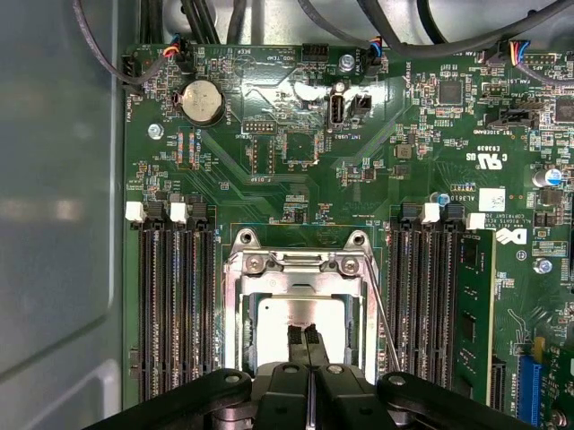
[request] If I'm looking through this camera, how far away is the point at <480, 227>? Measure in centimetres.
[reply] About 16.0 cm
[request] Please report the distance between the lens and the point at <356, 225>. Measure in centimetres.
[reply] About 18.0 cm
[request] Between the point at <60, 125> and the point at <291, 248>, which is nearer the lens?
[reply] The point at <60, 125>
